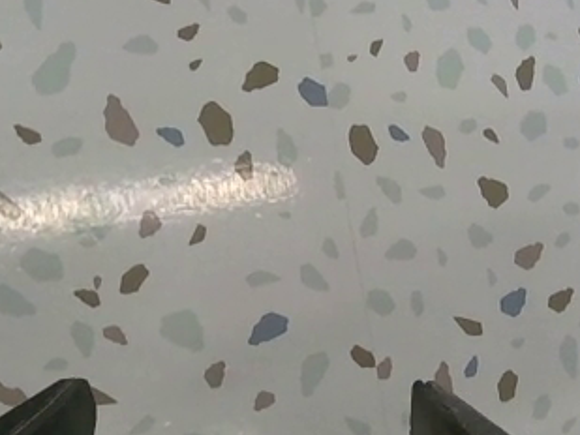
In this photo, of point <423, 45> and point <259, 224>, the more distant one is point <423, 45>.
The distance from the camera to point <183, 158> comes out to 30.2 centimetres.
distance from point <515, 370> to point <293, 280> is roughly 13.0 centimetres
The distance separating point <513, 310> and point <207, 180> is roughly 17.0 centimetres.
In camera coordinates, point <207, 180> has a depth of 30.5 centimetres.
The z-distance from the camera to point <293, 280> is 31.6 centimetres.
Seen from the camera, point <513, 310> lies at a depth of 36.6 centimetres.
